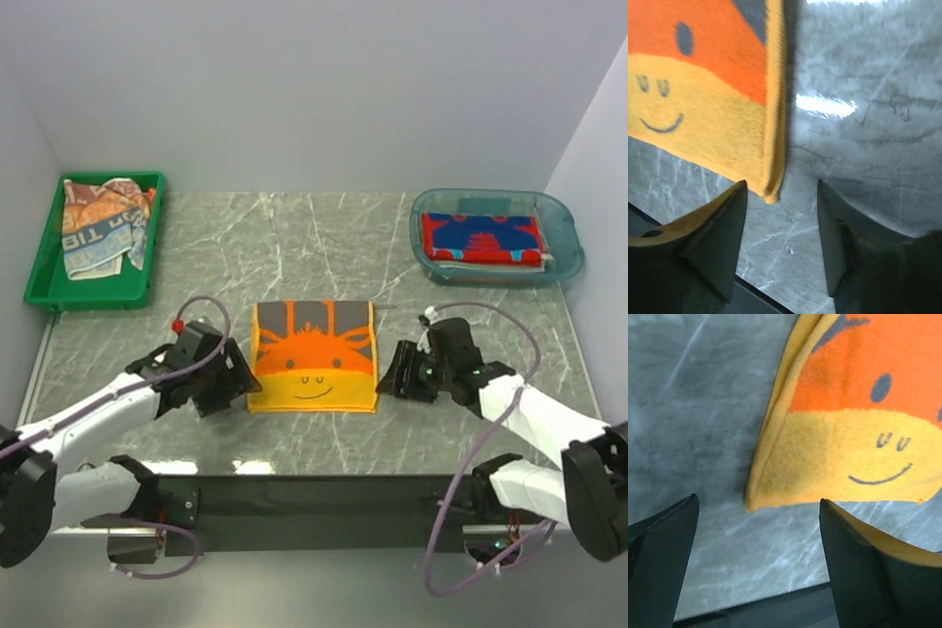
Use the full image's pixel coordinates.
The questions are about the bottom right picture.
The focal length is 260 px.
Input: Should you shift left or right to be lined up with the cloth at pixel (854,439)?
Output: right
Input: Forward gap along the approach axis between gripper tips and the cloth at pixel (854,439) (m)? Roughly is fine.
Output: 0.06 metres
